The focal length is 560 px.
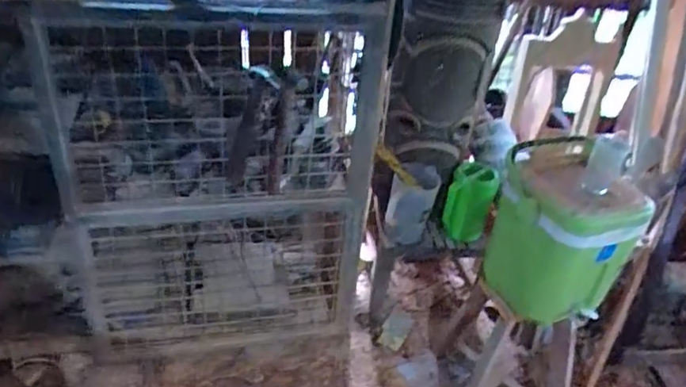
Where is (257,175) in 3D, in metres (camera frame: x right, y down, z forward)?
(-0.221, -0.046, 1.440)

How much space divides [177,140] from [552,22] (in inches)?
65.78

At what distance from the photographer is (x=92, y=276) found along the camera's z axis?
1610mm

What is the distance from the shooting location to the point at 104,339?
163.0 cm

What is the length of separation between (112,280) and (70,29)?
748mm

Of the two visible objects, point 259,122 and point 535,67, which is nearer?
point 259,122

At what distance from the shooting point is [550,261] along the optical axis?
130.2cm

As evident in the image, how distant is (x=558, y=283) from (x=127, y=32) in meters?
1.100

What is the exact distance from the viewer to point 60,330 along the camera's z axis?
5.304 ft

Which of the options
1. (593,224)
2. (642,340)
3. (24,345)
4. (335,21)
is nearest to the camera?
(593,224)

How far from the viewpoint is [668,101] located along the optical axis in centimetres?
190.1

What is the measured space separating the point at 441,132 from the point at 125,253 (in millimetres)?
963

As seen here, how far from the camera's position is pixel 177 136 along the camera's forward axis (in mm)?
1396

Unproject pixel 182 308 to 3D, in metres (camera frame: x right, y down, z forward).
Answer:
(-0.470, 0.338, 1.637)

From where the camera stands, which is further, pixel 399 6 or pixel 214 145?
pixel 214 145

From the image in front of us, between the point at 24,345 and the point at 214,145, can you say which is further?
the point at 24,345

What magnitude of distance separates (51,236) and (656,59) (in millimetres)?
1924

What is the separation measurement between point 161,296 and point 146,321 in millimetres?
90

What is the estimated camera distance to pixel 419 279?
2.118 meters

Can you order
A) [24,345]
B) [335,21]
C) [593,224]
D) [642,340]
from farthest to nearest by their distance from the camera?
[642,340] > [24,345] > [335,21] > [593,224]

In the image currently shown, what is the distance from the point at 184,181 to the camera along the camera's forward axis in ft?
4.576

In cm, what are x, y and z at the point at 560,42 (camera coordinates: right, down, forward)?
(74.3, -51.6, 190.9)

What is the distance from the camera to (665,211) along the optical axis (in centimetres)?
181.3
